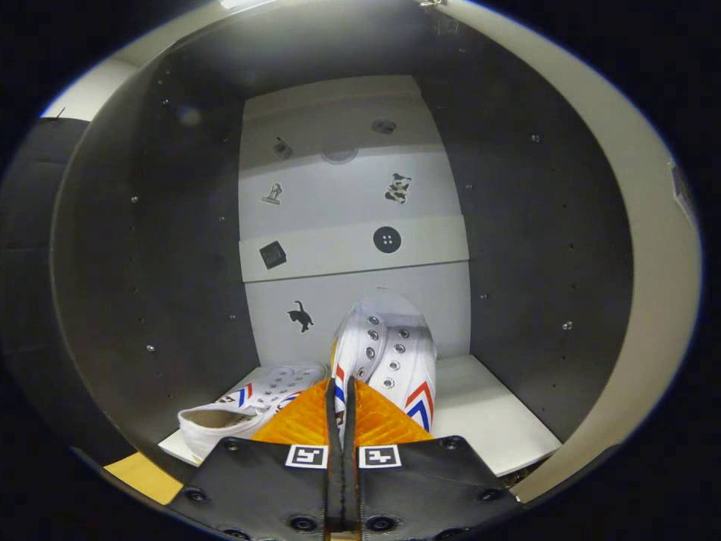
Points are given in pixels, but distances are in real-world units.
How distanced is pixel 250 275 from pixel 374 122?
0.351 m

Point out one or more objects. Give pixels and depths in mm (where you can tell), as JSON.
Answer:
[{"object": "white cabinet floor", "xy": [490, 421], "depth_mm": 171}, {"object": "open shoe cabinet", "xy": [535, 248], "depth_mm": 180}, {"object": "back panel", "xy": [347, 188], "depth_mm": 345}, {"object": "white sneaker", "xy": [388, 349]}]

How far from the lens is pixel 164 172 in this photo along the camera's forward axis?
190mm

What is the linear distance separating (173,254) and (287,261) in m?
0.168

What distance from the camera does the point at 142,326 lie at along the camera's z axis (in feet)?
0.511

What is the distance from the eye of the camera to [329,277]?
1.142 ft

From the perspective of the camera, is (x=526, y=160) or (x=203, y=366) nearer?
(x=526, y=160)

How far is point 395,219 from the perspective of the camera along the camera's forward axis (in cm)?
34.0

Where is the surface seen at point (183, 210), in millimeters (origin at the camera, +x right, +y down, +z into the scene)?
(-208, -86, 230)

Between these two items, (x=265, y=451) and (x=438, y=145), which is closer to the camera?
(x=265, y=451)

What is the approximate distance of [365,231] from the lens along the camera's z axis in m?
0.343

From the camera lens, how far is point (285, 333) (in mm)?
355

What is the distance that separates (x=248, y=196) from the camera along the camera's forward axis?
35.6 centimetres

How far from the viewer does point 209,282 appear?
0.275 metres

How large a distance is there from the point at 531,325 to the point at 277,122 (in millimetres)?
508

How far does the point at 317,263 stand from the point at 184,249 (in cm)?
18.4

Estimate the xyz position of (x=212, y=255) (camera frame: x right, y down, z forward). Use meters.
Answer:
(-0.197, -0.026, 0.288)

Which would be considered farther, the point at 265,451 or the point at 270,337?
the point at 270,337
